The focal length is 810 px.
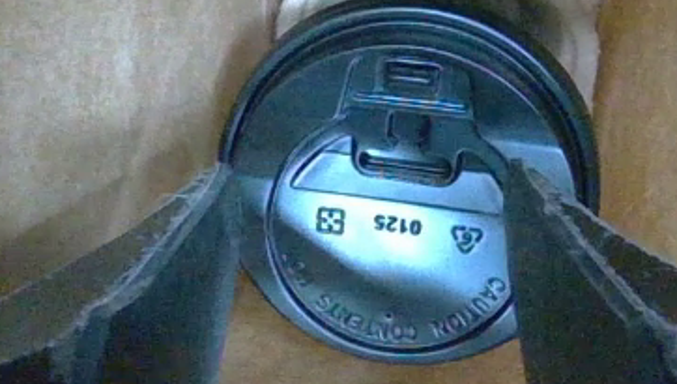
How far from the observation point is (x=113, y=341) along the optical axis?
87 millimetres

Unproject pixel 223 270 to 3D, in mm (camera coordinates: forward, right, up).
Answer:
(146, -20, -13)

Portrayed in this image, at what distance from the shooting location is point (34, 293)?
0.09 meters

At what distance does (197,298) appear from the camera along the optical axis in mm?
125

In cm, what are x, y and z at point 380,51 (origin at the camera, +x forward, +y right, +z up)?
(18.6, 1.0, 3.3)

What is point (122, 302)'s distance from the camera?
3.55 inches

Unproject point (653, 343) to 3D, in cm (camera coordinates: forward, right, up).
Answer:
(7.5, 2.9, -1.4)

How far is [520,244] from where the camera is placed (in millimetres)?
142

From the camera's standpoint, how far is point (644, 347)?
0.08 metres

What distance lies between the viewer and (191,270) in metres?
0.12

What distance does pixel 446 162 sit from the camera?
194 millimetres

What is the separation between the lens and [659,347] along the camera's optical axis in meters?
0.07
